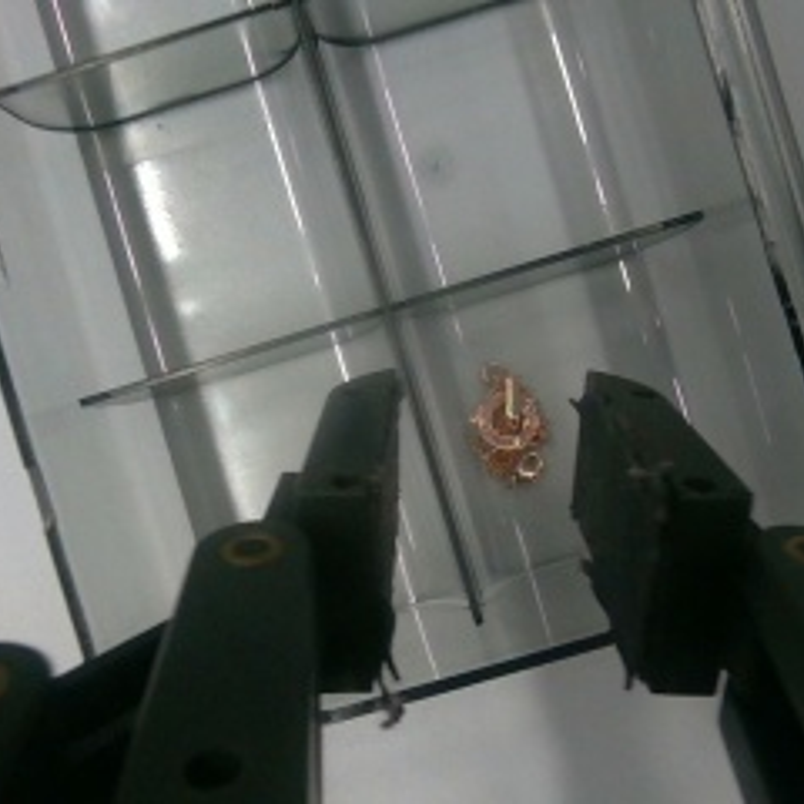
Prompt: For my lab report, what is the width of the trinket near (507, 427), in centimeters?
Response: Roughly 1.5 centimeters.

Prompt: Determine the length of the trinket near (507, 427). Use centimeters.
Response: 2.3 centimeters.

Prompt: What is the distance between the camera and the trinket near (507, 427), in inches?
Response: Approximately 6.1 inches.

